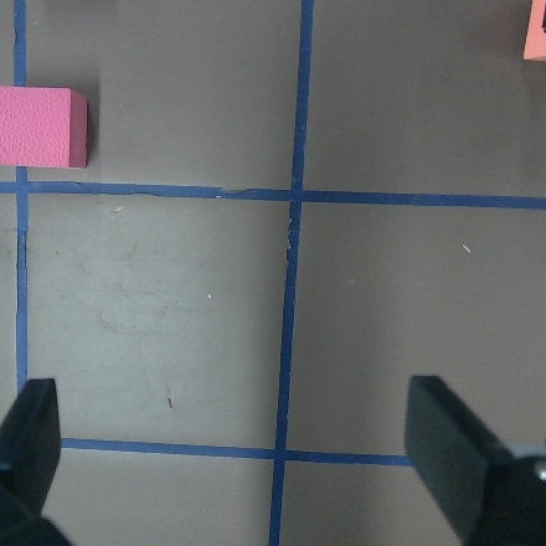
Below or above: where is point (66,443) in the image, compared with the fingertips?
In the image, point (66,443) is below the fingertips.
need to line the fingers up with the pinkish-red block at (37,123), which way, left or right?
Left, as far as I can tell.
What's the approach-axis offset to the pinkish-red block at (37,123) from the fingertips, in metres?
Roughly 0.302 metres.
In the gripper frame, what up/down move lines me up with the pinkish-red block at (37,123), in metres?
It's 0.071 metres up.
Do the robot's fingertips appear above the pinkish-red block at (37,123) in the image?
No.
